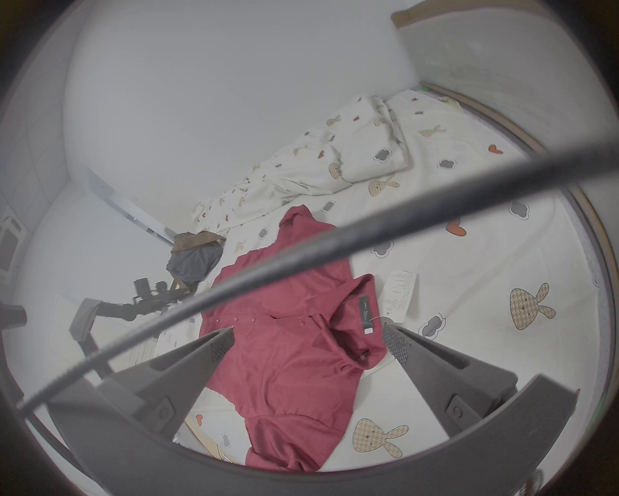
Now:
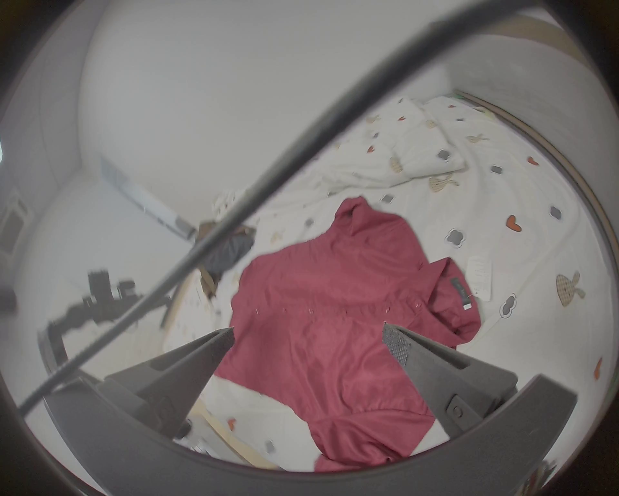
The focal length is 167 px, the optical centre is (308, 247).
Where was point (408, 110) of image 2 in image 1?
[363, 109]
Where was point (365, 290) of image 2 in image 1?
[293, 301]
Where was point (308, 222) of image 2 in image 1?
[262, 232]
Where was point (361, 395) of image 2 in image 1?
[282, 399]
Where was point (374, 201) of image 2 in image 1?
[316, 209]
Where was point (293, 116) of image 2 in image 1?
[257, 124]
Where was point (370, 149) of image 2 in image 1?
[321, 154]
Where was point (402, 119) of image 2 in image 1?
[357, 119]
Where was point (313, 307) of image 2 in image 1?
[255, 316]
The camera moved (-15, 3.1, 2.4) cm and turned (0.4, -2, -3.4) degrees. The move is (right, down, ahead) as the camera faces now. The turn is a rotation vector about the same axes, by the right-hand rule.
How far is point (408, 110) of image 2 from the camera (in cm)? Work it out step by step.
Same point in image 1: (363, 109)
Lens distortion: too large to triangulate
Estimated depth ≈ 51.1 cm
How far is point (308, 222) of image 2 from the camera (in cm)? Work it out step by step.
Same point in image 1: (262, 232)
Lens distortion: small
With the camera's turn undone = (262, 232) rotated by (-0.4, 2, 3.4) degrees = (269, 231)
Shift in x = 269 − 308 = -39 px
Pixels from centre = 269 − 308 = -39 px
Depth = (focal length × move right − pixels from centre × move ahead) / shift = (167 × (-15) − (-39) × 2.4) / (-39) = (-2505 − (-93.6)) / (-39) = -2411.4 / (-39) = 61.8 cm
